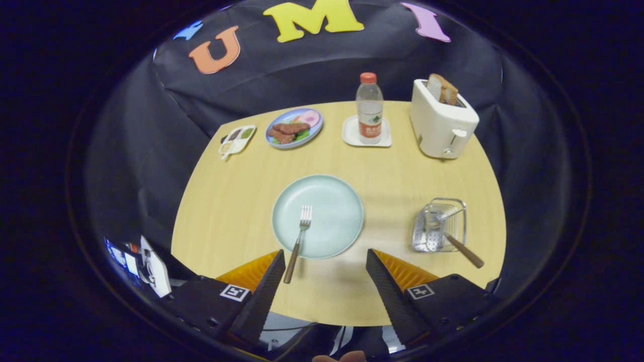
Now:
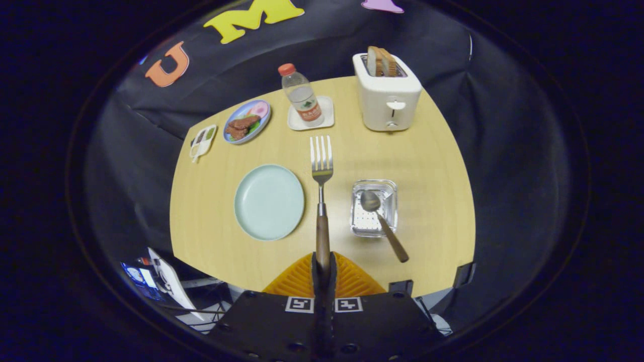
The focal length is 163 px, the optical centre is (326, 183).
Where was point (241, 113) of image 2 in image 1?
[288, 118]
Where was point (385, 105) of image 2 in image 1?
[450, 132]
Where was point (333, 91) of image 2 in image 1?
[387, 113]
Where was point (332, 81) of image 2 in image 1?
[384, 104]
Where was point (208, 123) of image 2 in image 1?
[245, 123]
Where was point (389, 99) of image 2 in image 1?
[454, 126]
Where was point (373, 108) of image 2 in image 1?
[438, 133]
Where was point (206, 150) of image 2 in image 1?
[240, 149]
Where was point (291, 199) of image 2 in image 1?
[347, 214]
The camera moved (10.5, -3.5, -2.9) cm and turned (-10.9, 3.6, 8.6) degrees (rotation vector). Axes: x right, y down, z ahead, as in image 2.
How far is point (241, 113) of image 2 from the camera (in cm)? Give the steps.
In image 1: (288, 118)
Lens distortion: too large to triangulate
Estimated depth ~ 50.3 cm
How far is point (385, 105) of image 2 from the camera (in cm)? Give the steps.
In image 1: (450, 132)
Lens distortion: too large to triangulate
Estimated depth ~ 26.5 cm
